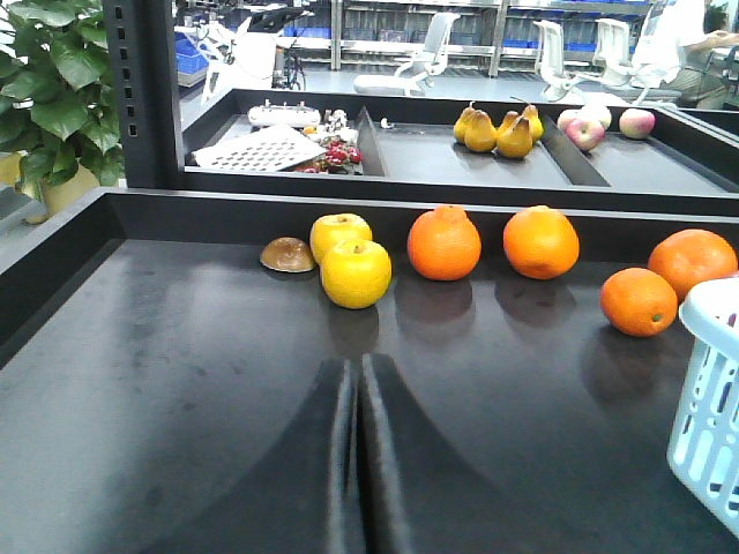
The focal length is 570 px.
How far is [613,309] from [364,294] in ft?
0.918

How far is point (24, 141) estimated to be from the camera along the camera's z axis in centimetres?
201.6

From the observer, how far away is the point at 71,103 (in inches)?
78.66

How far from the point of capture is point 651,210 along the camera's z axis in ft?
2.945

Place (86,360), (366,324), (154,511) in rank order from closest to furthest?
1. (154,511)
2. (86,360)
3. (366,324)

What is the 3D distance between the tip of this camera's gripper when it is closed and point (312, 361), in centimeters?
46.9

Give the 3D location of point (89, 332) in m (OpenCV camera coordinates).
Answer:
(-0.281, 0.081, 0.598)

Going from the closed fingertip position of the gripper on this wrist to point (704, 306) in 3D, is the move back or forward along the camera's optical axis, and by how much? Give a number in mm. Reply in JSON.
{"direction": "forward", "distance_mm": 286}

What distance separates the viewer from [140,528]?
1.297 feet

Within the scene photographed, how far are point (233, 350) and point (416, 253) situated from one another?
272 mm

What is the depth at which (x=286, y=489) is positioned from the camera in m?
0.070

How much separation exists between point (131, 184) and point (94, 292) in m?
0.213

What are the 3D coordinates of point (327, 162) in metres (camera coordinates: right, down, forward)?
(-0.063, -0.184, 1.122)

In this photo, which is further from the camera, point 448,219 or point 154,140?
point 154,140

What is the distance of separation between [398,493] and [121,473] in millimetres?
433

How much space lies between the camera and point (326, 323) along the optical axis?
2.115ft

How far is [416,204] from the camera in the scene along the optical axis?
2.653 feet

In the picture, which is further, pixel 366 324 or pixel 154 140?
pixel 154 140

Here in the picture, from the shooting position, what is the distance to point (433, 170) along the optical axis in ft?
3.891

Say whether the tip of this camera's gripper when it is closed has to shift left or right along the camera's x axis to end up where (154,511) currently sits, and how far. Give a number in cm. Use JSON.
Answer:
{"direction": "left", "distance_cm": 14.6}

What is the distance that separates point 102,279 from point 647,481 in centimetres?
61.5

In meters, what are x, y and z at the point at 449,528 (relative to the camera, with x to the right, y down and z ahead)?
(0.010, 0.029, 0.061)

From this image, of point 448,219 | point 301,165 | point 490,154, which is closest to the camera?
point 448,219

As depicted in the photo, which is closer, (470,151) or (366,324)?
(366,324)

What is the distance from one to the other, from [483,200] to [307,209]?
0.923 ft

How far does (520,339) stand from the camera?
0.637 meters

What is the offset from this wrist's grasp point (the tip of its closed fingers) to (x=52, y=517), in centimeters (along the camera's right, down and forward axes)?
(-21.3, 15.1, 27.6)
